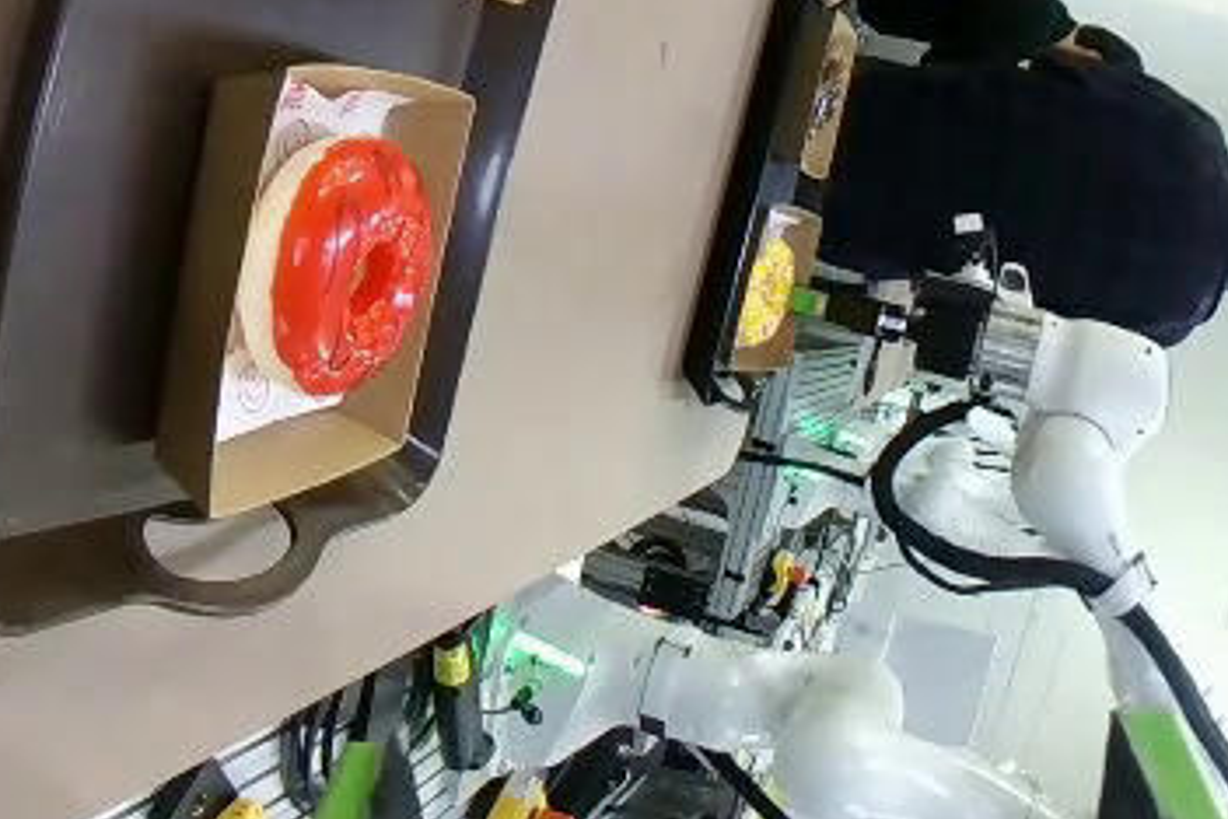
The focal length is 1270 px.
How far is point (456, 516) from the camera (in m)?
0.65
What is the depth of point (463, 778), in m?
1.16
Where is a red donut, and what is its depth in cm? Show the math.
Position in the image: (341, 225)
Edges: (313, 394), (362, 136)
Span in the image = sqrt((362 - 313)^2 + (394 - 136)^2) = 263 px
Physical span: about 8.9 cm
Distance = focal length * physical span / span in the image = 1270 * 8.9 / 263 = 43.0 cm
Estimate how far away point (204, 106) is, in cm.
36.4
